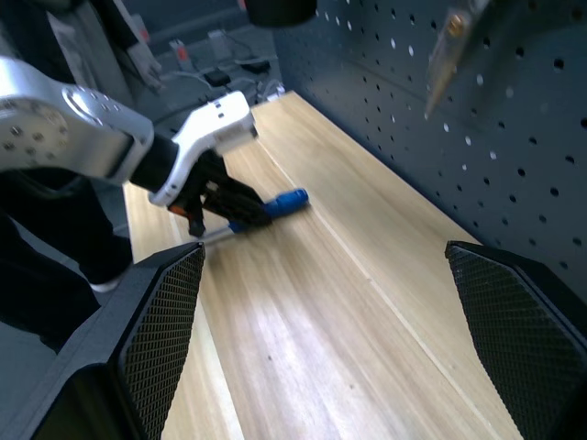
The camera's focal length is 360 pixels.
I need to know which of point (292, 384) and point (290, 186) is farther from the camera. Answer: Point (290, 186)
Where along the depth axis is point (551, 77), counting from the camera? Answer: 191 mm
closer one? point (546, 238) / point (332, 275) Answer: Point (546, 238)
